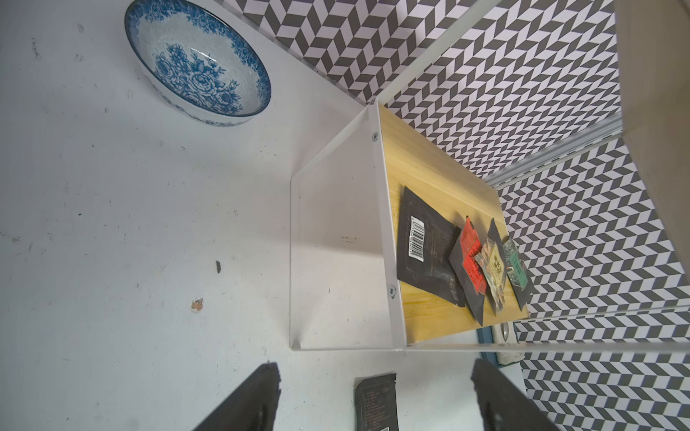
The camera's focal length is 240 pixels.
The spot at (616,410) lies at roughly 0.586 m from the camera.
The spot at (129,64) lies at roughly 0.243 m from the camera.
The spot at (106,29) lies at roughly 0.238 m from the camera.
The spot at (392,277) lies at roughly 0.178 m from the camera.
